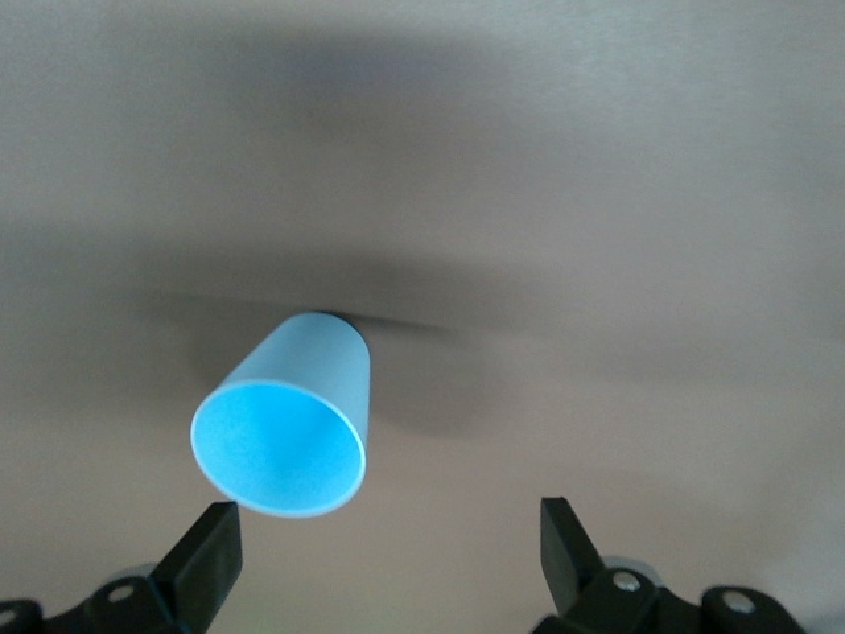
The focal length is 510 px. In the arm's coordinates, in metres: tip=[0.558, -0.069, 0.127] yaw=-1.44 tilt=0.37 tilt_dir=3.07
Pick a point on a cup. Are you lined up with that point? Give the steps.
Cup: pixel (280, 432)
Where the gripper would land: (421, 319)
Offset right in the picture ≈ -0.073 m
Offset up in the picture ≈ -0.051 m
Picture right, in the arm's axes = (cos(yaw), sin(yaw)) = (cos(-1.44), sin(-1.44)) = (0.130, -0.991)
Picture up, in the arm's axes = (-sin(yaw), cos(yaw)) = (0.991, 0.130)
Move = offset right × picture right + offset up × picture up = -0.073 × (0.130, -0.991) + (-0.051) × (0.991, 0.130) = (-0.060, 0.066) m
Target = tip + move = (0.558, -0.069) + (-0.060, 0.066) = (0.498, -0.003) m
Distance to move = √((-0.060)² + 0.066²) = 0.089 m
Lined up (within 0.02 m)? 0.089 ≥ 0.02, so no
